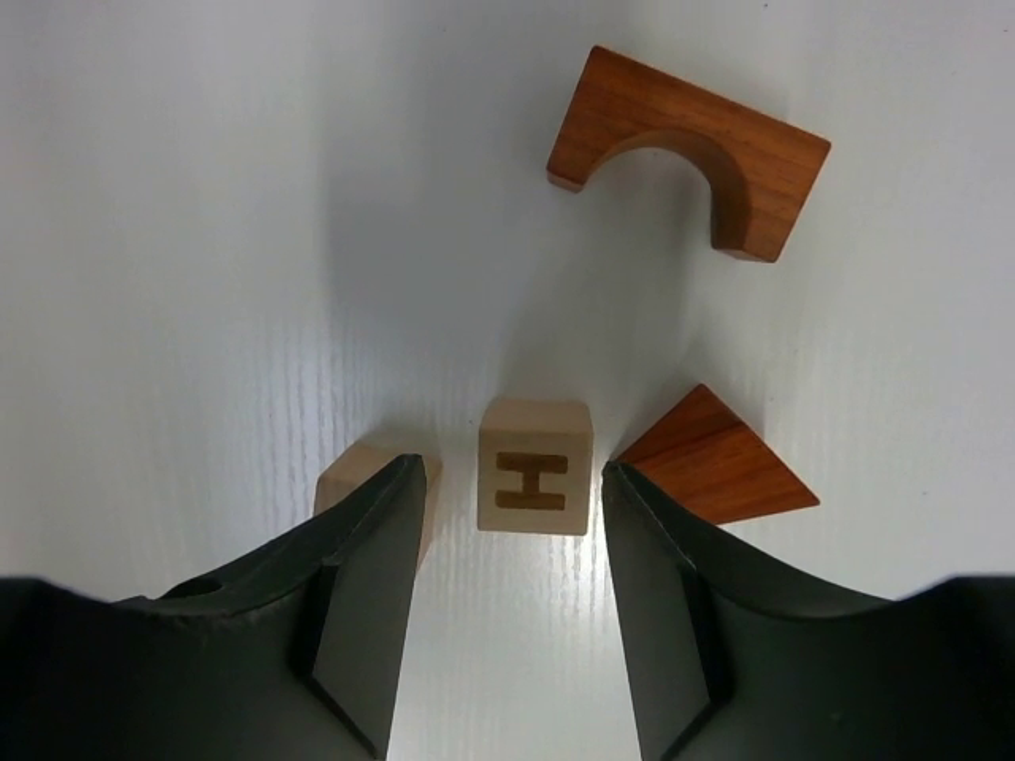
Vertical direction in the photo, the lettered cube at pixel x=533, y=443 to the reddish-brown arch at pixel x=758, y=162: up.
To reach the reddish-brown arch, the lettered cube at pixel x=533, y=443 would have to move horizontally in the image, toward the right.
